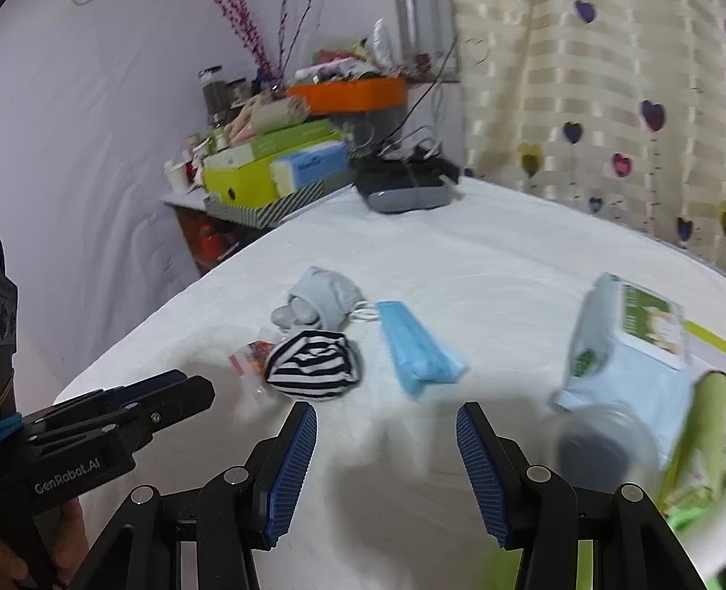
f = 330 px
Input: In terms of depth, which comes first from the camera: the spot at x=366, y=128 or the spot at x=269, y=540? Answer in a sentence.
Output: Between the spot at x=366, y=128 and the spot at x=269, y=540, the one closer to the camera is the spot at x=269, y=540.
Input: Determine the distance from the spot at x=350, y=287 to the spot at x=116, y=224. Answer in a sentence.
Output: A string stretched from the spot at x=350, y=287 to the spot at x=116, y=224 would measure 39.4 inches.
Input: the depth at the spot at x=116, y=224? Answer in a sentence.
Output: The spot at x=116, y=224 sits 33.7 inches from the camera.
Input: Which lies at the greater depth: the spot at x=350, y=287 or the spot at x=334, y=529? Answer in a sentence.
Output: Out of the spot at x=350, y=287 and the spot at x=334, y=529, the one further from the camera is the spot at x=350, y=287.
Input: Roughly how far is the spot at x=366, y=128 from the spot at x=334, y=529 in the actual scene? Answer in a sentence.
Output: Taking depth into account, the spot at x=366, y=128 and the spot at x=334, y=529 are 32.2 inches apart.
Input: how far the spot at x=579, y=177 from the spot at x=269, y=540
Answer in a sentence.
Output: The real-world distance between the spot at x=579, y=177 and the spot at x=269, y=540 is approximately 28.4 inches.
